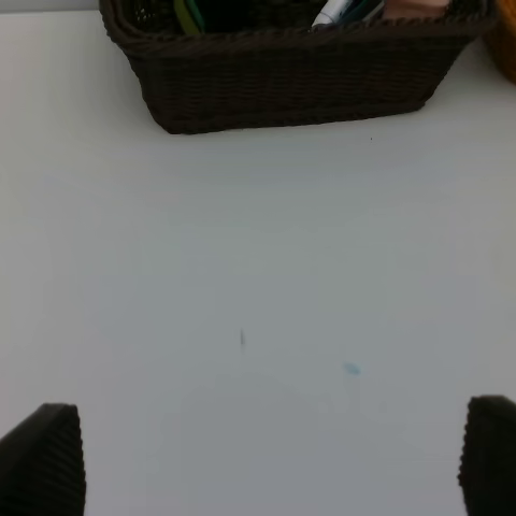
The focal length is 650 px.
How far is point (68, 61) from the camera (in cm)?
60.0
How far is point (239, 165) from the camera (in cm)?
53.0
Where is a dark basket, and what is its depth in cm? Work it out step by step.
Location: (292, 75)
Opposite edges: (131, 67), (450, 67)
Size in pixels = 450 − 131 = 319 px
Actual size ≈ 25.3 cm
Distance = focal length × actual size ÷ size in pixels = 650 × 25.3 ÷ 319 = 51.6 cm
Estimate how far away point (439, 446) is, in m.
0.389
